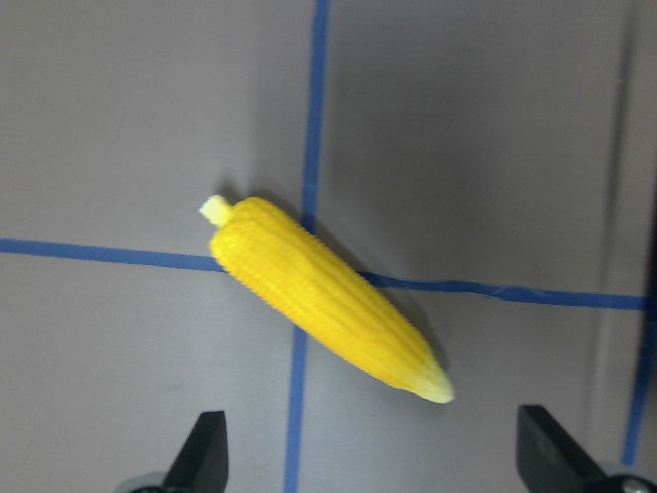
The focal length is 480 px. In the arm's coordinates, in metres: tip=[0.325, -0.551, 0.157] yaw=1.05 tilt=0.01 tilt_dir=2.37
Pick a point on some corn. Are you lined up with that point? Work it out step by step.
Corn: at (272, 256)
Going straight down, the gripper lands at: (352, 323)
Offset right in the image ~ -0.046 m
Offset up in the image ~ 0.042 m
Image right, in the arm's axes = (cos(yaw), sin(yaw)) = (cos(1.05), sin(1.05)) = (0.498, 0.867)
Image up, in the arm's axes = (-sin(yaw), cos(yaw)) = (-0.867, 0.498)
Move = offset right * image right + offset up * image up = -0.046 * (0.498, 0.867) + 0.042 * (-0.867, 0.498) = (-0.059, -0.019) m
Goal = tip + move = (0.325, -0.551) + (-0.059, -0.019) = (0.266, -0.570) m
Distance to move = sqrt((-0.059)**2 + (-0.019)**2) = 0.062 m
Lined up (within 0.02 m)? 0.062 >= 0.02, so no
